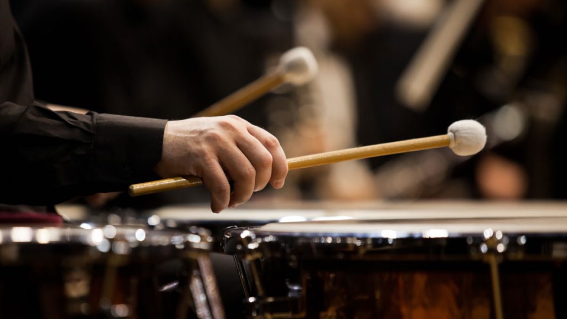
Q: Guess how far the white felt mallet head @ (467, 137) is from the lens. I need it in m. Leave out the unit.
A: 1.054
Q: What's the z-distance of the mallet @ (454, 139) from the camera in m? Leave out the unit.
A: 1.059
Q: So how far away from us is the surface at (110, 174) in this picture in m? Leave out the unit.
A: 1.012
